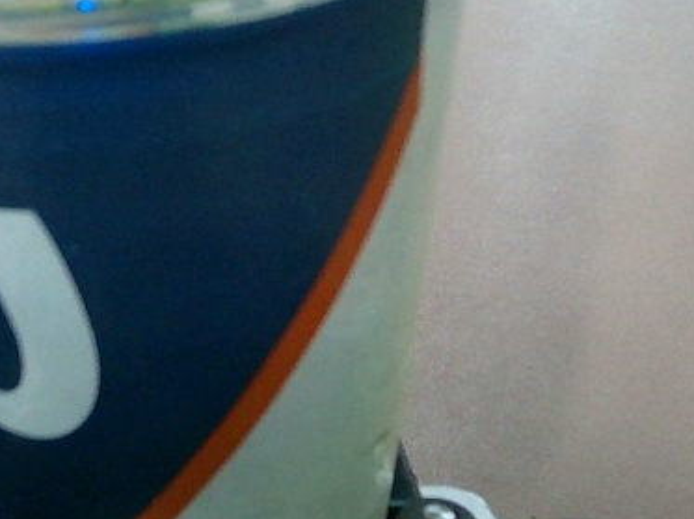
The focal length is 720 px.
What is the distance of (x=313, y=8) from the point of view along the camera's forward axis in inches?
2.58

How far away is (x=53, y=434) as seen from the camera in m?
0.086

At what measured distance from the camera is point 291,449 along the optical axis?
0.313 feet

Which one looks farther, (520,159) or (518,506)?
(520,159)

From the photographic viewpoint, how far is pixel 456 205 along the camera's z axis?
1.147ft

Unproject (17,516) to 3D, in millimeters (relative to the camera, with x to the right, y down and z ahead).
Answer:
(-45, 36, 97)

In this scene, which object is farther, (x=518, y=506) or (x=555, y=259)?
(x=555, y=259)

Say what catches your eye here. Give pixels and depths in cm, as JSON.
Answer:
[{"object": "can", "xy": [125, 306], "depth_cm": 7.7}]

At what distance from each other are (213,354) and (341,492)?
3.4cm

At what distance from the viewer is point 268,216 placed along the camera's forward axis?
7.7 centimetres

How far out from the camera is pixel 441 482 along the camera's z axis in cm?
25.0

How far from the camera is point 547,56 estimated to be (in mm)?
449

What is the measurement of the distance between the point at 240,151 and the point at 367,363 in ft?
0.125

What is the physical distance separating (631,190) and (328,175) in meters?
0.310

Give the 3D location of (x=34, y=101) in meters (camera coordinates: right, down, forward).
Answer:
(-0.029, -0.014, 0.062)

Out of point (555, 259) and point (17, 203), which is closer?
point (17, 203)

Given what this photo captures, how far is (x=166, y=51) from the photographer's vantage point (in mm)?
63

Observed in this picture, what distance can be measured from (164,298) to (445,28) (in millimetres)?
43
